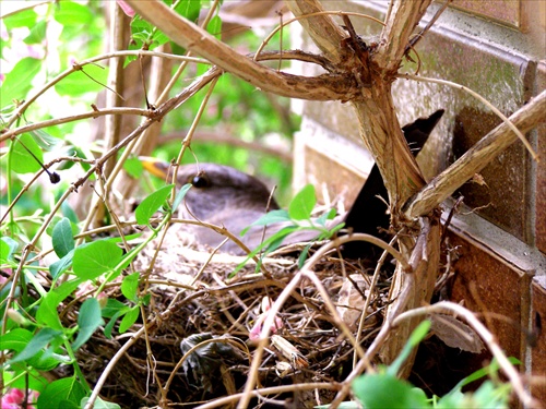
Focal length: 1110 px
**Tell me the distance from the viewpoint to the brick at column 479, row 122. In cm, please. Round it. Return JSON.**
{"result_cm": 78}

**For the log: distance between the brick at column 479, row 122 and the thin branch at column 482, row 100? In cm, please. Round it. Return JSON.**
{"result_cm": 15}

